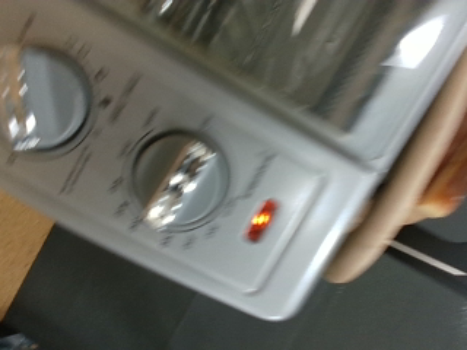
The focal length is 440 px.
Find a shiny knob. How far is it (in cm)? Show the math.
Pixel: (44, 88)
Endpoints: (45, 48), (45, 149)
Span in the image = 149 - 48 = 101 px
Actual span ≈ 3.8 cm
Distance = focal length × actual span / span in the image = 440 × 3.8 / 101 = 16.6 cm
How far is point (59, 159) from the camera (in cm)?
17.7
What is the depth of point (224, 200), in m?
0.181
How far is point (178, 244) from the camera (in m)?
0.183
